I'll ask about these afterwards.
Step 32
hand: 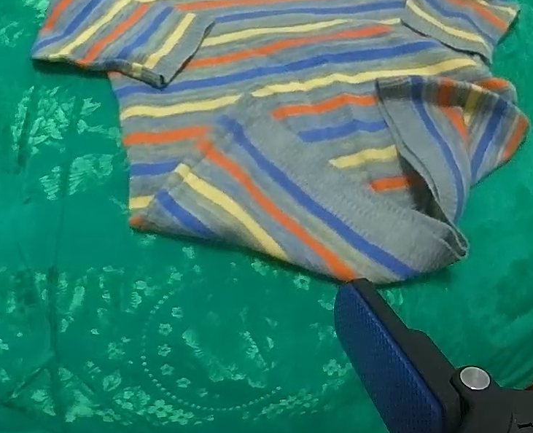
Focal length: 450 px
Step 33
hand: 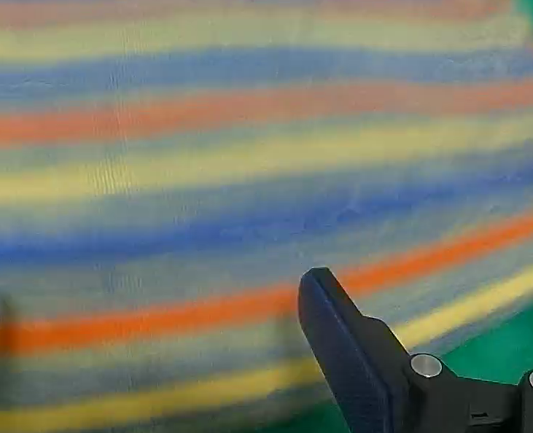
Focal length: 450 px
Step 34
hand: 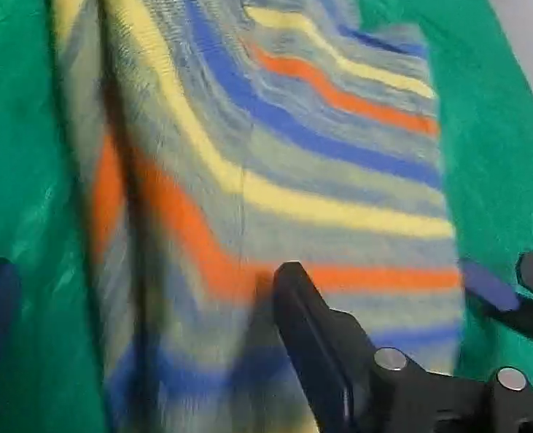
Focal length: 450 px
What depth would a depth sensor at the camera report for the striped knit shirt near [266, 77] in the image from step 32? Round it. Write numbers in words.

thirty-eight centimetres

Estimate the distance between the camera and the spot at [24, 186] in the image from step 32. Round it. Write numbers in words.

thirty-two centimetres

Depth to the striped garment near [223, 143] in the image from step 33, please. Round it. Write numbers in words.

eighteen centimetres

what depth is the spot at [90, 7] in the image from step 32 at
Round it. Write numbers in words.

forty centimetres

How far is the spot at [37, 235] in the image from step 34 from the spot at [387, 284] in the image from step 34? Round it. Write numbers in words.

fourteen centimetres

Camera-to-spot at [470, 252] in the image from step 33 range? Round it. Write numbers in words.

nineteen centimetres

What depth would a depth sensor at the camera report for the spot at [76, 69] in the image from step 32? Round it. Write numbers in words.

thirty-seven centimetres

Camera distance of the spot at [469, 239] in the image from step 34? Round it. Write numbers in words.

thirty-two centimetres

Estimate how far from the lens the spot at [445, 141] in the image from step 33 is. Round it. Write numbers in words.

twenty-two centimetres

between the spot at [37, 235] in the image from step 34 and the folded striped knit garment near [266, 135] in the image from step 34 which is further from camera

the folded striped knit garment near [266, 135] in the image from step 34

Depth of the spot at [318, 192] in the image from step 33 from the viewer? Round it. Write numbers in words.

eighteen centimetres

